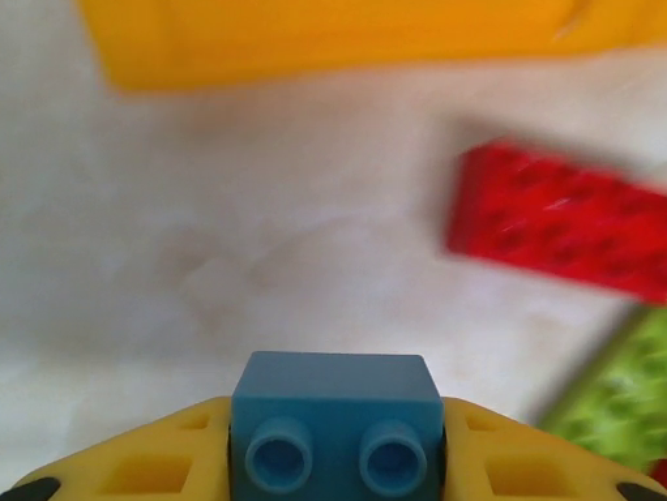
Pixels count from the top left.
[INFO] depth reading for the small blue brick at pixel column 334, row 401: 72mm
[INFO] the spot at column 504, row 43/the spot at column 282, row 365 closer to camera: The spot at column 282, row 365
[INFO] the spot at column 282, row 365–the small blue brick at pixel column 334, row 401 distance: 15mm
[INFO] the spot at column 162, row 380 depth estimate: 139mm
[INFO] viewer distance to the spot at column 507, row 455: 70mm
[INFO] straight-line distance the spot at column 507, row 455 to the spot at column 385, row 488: 17mm
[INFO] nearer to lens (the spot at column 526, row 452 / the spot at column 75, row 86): The spot at column 526, row 452
